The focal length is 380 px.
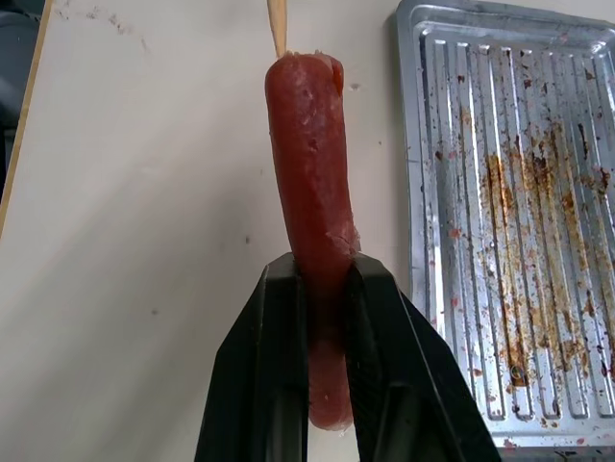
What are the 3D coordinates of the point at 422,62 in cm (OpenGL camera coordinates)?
(6.1, 8.6, -19.2)

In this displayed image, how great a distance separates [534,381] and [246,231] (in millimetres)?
143

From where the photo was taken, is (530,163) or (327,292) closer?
(327,292)

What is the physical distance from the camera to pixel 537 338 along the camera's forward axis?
0.170 m

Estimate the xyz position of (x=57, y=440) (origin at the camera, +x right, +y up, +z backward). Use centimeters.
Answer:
(-9.4, -8.0, -14.3)

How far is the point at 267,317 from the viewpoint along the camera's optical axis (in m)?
0.067

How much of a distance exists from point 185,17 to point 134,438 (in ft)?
0.638

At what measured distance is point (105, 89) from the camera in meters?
0.178

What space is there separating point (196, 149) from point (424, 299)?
123mm

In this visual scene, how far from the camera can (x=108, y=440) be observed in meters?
0.144

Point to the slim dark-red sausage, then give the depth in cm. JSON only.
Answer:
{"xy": [309, 164], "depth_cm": 7.6}

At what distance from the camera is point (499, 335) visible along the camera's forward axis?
16.9 cm

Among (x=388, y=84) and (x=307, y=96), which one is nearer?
(x=307, y=96)

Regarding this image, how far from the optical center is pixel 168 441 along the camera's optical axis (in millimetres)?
146

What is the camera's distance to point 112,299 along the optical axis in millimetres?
157

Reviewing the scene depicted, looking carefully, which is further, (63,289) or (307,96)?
(63,289)

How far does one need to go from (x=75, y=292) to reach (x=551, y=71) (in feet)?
0.843

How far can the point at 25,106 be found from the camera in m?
0.173
